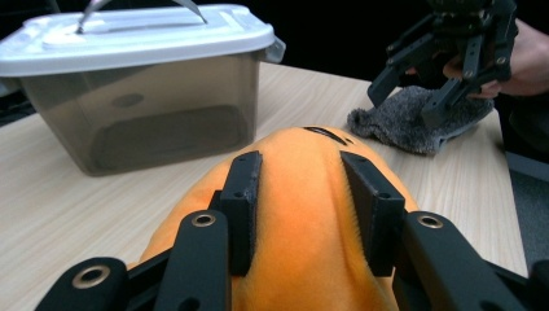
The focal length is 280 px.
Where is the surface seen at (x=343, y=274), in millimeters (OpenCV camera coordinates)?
(19, 32, 76)

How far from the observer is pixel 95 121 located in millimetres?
258

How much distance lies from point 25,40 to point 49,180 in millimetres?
139

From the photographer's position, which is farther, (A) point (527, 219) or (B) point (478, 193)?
(A) point (527, 219)

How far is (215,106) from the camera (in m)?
0.288

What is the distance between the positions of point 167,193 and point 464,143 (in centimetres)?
35.3

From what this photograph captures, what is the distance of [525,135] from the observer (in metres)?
0.290

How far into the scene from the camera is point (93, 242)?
234 millimetres

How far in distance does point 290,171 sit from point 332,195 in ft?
0.053

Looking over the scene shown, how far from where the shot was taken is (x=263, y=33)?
10.09 inches

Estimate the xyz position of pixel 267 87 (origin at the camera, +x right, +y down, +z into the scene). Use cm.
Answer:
(-1.0, -11.5, 47.8)

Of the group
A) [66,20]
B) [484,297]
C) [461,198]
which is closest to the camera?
[484,297]

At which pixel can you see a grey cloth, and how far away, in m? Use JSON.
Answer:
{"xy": [414, 122], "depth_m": 0.335}

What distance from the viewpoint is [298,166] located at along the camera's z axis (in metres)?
0.098

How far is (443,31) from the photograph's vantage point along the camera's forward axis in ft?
0.884

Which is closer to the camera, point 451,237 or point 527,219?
point 451,237

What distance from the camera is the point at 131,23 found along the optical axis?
291mm

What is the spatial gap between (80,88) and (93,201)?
0.108 metres
